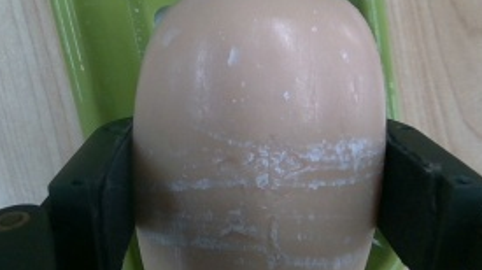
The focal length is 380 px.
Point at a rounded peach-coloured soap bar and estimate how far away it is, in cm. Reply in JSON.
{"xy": [260, 116], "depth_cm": 7.3}
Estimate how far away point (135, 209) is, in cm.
8.9
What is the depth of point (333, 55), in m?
0.076
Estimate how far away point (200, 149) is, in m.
0.076
